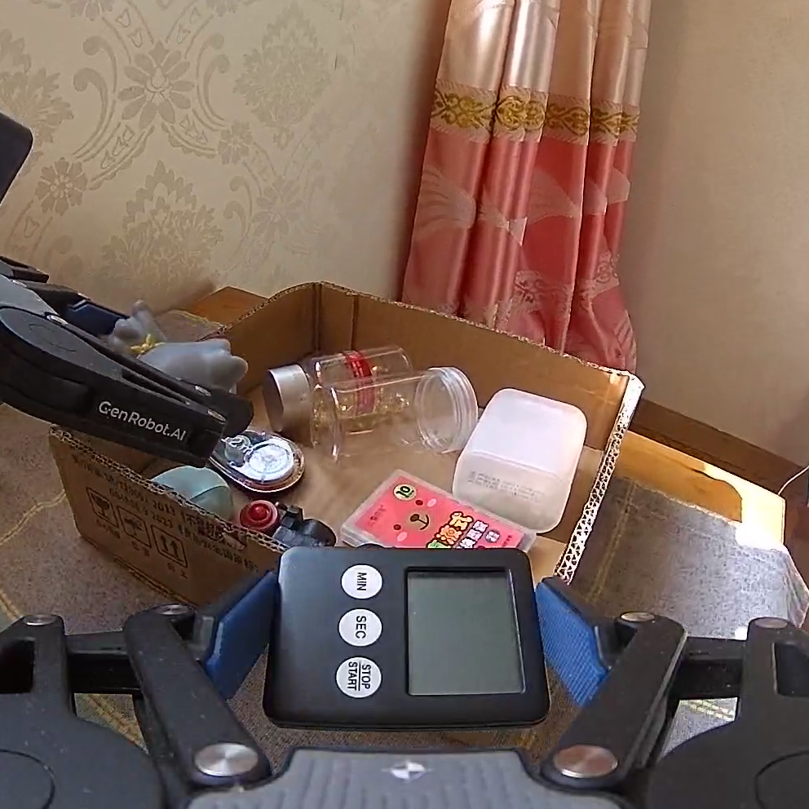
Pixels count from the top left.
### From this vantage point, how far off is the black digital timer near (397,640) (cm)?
12.0 centimeters from the camera.

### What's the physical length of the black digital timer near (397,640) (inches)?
Estimated 2.2 inches.

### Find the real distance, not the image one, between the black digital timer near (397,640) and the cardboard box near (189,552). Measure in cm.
I'd say 16.8 centimeters.

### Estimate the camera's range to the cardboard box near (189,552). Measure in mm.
258 millimeters, roughly.

